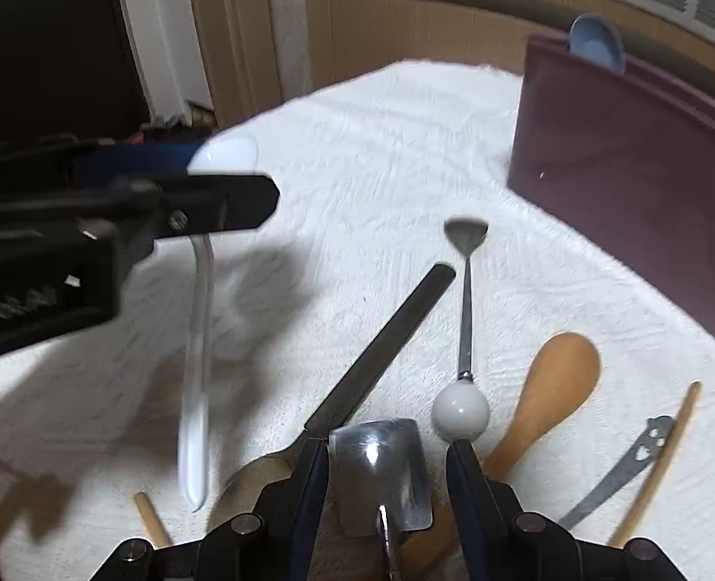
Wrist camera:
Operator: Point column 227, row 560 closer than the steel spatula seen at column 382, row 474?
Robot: yes
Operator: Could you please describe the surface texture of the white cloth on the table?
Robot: The white cloth has a slightly wrinkled, crinkly texture.
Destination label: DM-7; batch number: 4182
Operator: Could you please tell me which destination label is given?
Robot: The label is DM-7.
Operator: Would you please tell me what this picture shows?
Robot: Several spoons and other utensils lie on a white cloth, with black gripper parts in the foreground and a purple container holding a utensil at the back.
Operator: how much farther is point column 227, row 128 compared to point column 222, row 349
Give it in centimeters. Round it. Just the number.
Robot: 46
